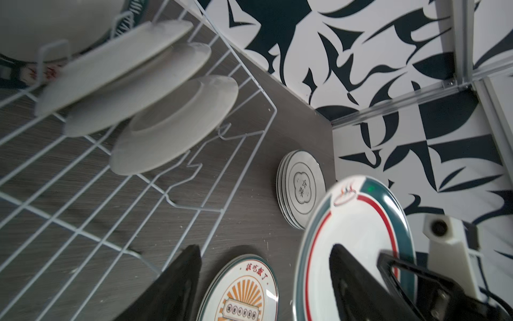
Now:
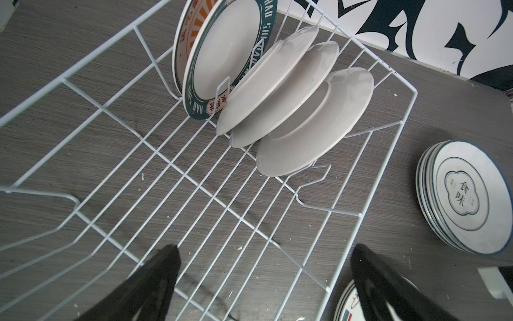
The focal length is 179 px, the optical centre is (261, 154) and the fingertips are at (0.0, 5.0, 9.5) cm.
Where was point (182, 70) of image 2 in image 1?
out of view
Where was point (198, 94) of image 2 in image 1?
[4, 52]
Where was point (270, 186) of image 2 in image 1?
[132, 186]
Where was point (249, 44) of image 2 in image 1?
[110, 9]
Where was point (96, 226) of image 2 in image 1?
out of view
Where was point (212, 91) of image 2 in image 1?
[30, 52]
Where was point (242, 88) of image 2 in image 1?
[90, 57]
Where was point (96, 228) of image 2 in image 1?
out of view
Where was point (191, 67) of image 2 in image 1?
out of view
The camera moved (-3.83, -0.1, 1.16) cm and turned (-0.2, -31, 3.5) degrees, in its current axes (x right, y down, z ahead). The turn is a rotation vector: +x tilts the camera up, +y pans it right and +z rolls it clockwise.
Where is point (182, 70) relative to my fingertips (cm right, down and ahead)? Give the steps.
In image 1: out of view, so can't triangulate
Estimated depth: about 19.2 cm
Right of the camera: about -8.5 cm
Down from the camera: about -8.5 cm
Offset = (right, down, depth) - fingertips = (-8.5, -8.5, 19.2) - (0.0, 5.0, 9.5) = (-8.5, -13.5, 9.7) cm
Between the fingers? no
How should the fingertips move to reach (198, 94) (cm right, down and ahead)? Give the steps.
In image 1: (4, 52)
Lens distortion: small, but non-square pixels can throw off triangulation
Estimated depth: about 23.5 cm
Right of the camera: about -8.2 cm
Down from the camera: about -7.4 cm
Offset = (right, down, depth) - fingertips = (-8.2, -7.4, 23.5) - (0.0, 5.0, 9.5) = (-8.2, -12.4, 14.0) cm
Between the fingers? no
